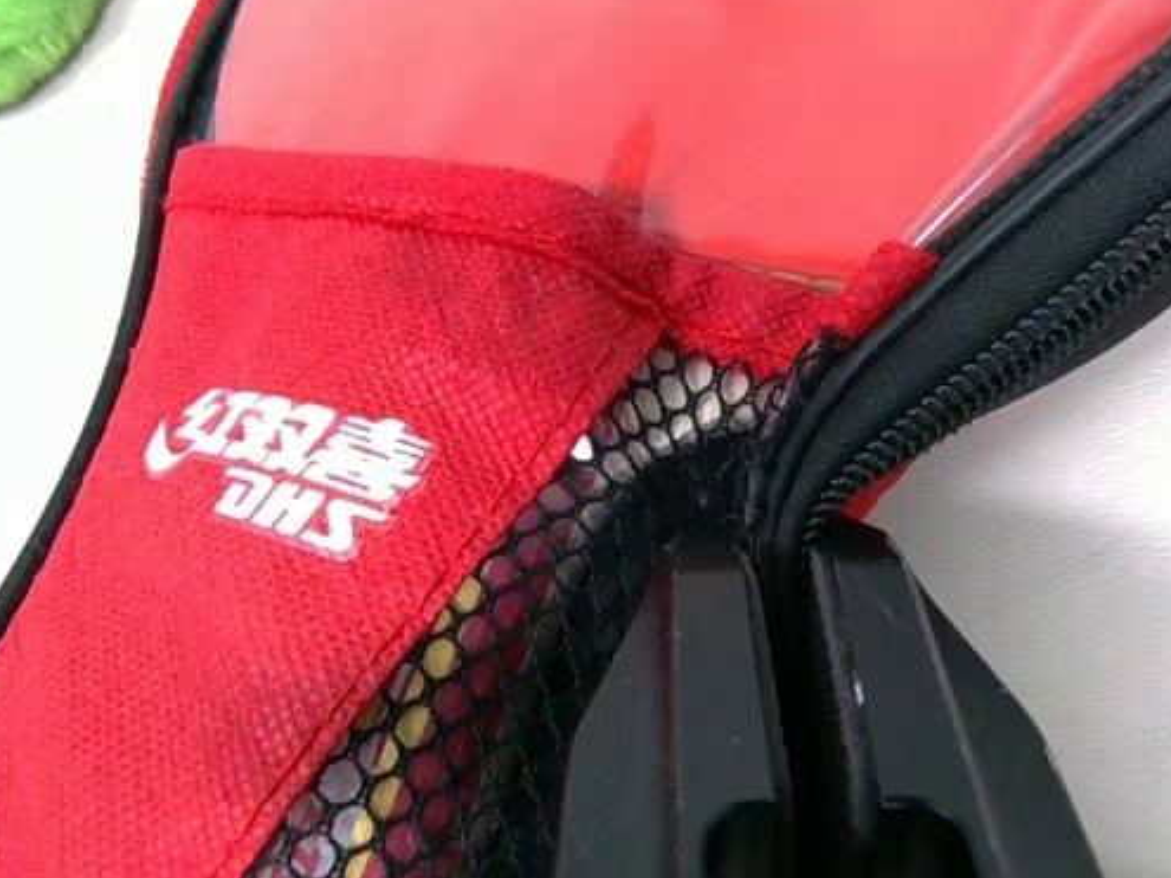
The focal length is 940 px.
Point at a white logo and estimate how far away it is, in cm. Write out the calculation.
Pixel: (313, 472)
Opposite edges: (258, 527), (305, 404)
Size in the image = √((305 − 258)² + (527 − 404)²) = 132 px
Actual size ≈ 1.5 cm
Depth = focal length × actual size / size in the image = 940 × 1.5 / 132 = 10.7 cm
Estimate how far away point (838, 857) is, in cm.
6.4
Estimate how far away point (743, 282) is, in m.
0.097
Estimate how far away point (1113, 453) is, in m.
0.106
